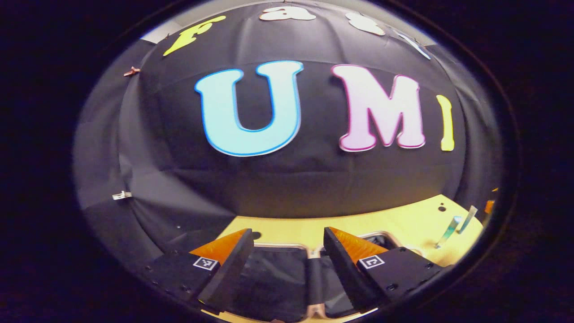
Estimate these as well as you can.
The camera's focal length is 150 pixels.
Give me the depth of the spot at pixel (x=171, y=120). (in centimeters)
It's about 39.4 cm away.
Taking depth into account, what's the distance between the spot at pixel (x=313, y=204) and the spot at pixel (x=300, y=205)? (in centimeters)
I get 4.5 cm.
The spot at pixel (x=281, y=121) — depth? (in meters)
Looks like 0.377 m.
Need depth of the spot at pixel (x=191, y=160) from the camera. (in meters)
Roughly 0.452 m from the viewpoint.
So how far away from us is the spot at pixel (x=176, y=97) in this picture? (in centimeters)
Looks like 36.7 cm.
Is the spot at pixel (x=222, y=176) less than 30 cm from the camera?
No.
